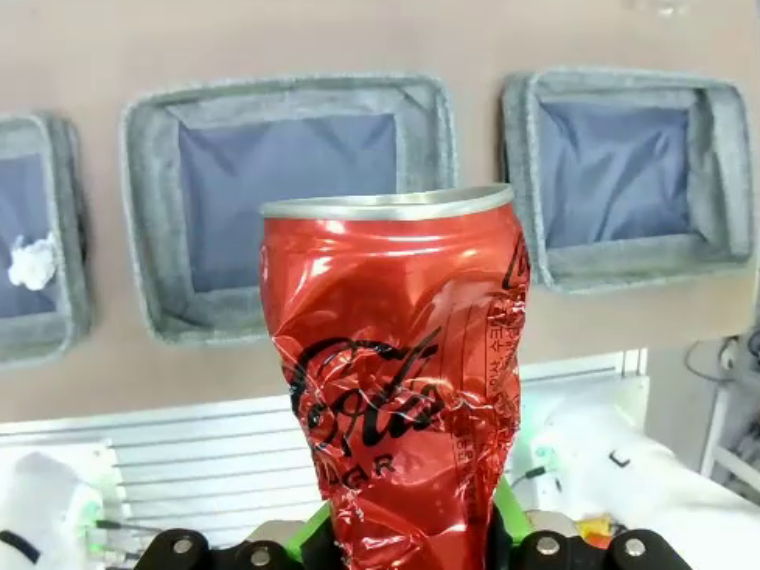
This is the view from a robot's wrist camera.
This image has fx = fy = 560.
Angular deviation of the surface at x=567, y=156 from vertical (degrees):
88
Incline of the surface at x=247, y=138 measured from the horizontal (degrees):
3
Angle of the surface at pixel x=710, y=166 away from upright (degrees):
5
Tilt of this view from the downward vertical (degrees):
16
